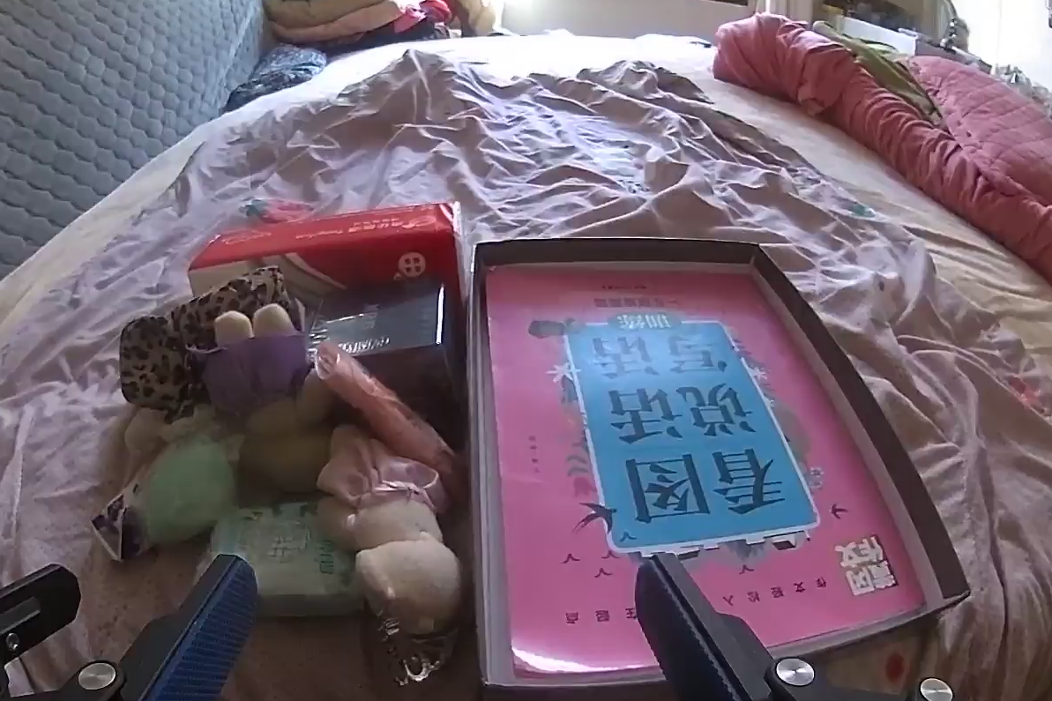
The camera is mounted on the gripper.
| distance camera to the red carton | 312 millimetres. |
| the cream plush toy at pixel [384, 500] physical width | 43 millimetres. |
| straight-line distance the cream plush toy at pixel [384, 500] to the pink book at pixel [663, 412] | 165 millimetres. |
